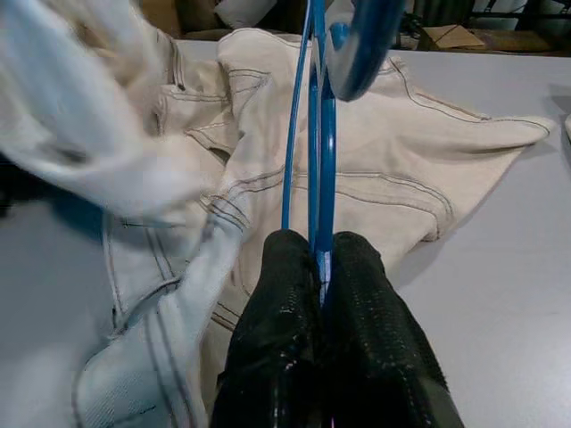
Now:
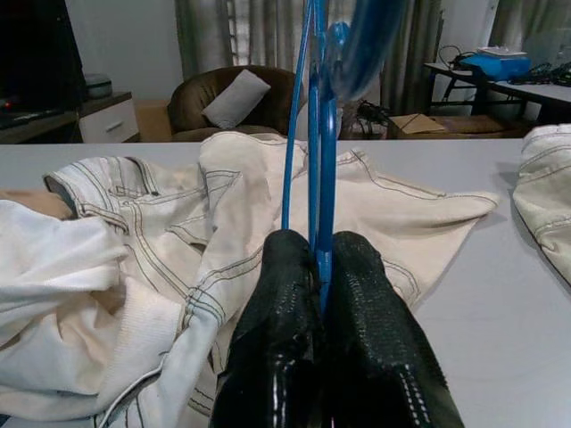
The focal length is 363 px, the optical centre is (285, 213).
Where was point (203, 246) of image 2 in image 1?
[225, 153]
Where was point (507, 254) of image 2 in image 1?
[553, 187]
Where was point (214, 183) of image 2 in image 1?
[240, 83]
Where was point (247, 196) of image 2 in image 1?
[276, 102]
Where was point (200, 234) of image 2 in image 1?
[220, 140]
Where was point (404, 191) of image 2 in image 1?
[444, 110]
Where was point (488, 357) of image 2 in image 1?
[526, 292]
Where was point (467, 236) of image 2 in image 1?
[511, 166]
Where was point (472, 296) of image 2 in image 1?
[512, 229]
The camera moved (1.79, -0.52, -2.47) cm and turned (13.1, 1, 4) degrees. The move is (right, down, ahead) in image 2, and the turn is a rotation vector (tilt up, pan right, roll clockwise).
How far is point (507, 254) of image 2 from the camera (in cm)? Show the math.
Match in image 1: (553, 187)
Lens distortion: small
With the camera's turn undone = (553, 187) rotated by (-13.1, -1, -4) degrees = (545, 252)
Shift in x = 545 − 507 = 38 px
Pixels from centre = 545 − 285 = 260 px
Depth = (focal length × move right − pixels from centre × move ahead) / shift = (363 × 1.79 − 260 × (-2.47)) / 38 = (649.77 − (-642.2)) / 38 = 1291.97 / 38 = 34.0 cm
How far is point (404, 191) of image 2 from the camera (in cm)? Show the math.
Match in image 1: (444, 110)
Lens distortion: small
With the camera's turn undone = (444, 110) rotated by (-13.1, -1, -4) degrees = (426, 186)
Shift in x = 426 − 404 = 22 px
Pixels from centre = 426 − 285 = 141 px
Depth = (focal length × move right − pixels from centre × move ahead) / shift = (363 × 1.79 − 141 × (-2.47)) / 22 = (649.77 − (-348.27)) / 22 = 998.04 / 22 = 45.4 cm
